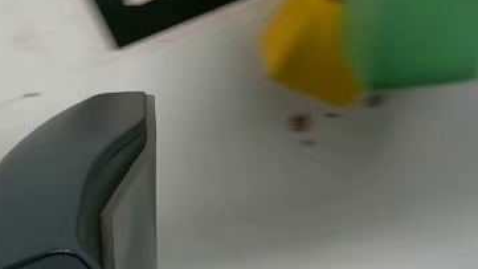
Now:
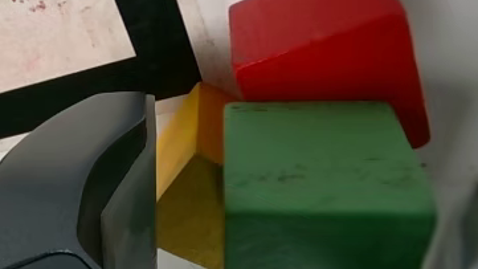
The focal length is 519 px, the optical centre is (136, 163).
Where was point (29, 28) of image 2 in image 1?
out of view
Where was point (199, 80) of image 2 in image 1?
out of view
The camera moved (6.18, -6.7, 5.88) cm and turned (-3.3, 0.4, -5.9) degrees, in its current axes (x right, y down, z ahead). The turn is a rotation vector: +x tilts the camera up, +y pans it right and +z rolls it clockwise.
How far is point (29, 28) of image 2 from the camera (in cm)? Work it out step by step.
In image 1: out of view, so can't triangulate
Estimated depth: about 16.8 cm
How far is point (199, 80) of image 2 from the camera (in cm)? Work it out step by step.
In image 1: out of view, so can't triangulate
Estimated depth: about 17.3 cm
